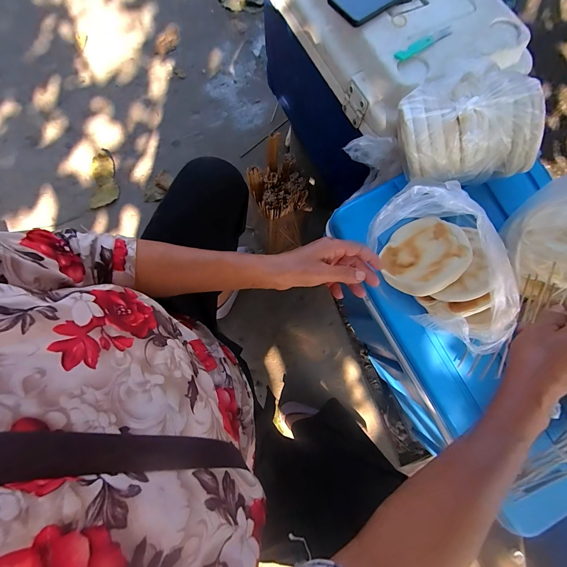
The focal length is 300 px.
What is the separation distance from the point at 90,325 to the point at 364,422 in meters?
0.788

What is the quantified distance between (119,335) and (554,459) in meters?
0.586

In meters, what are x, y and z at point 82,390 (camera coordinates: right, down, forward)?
(-0.127, 0.068, 0.190)

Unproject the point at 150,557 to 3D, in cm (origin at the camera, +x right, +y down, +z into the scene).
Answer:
(-7.2, 14.8, 16.3)

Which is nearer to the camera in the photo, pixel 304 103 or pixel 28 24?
pixel 304 103

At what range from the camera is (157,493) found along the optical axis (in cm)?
18.5

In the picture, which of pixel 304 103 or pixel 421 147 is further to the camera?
pixel 304 103

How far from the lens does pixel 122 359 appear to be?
8.89 inches

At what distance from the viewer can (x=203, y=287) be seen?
1.234 feet

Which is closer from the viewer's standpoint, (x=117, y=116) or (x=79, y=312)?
(x=79, y=312)

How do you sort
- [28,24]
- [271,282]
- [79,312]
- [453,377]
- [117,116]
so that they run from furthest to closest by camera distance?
1. [28,24]
2. [117,116]
3. [453,377]
4. [271,282]
5. [79,312]

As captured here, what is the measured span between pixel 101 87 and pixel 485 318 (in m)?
1.339

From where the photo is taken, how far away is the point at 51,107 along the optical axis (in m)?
1.013

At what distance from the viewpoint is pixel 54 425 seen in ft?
0.546

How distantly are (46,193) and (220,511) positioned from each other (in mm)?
1102

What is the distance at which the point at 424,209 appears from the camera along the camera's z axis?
386mm

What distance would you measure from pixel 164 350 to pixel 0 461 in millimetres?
130

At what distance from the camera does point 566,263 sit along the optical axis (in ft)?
1.182

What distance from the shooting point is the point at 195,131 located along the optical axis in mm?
1069

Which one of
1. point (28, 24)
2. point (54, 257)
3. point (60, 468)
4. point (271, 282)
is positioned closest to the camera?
point (60, 468)

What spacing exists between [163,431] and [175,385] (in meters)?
0.039

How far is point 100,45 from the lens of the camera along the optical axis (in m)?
1.107

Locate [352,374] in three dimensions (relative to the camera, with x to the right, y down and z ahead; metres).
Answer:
(0.196, 0.258, 0.855)
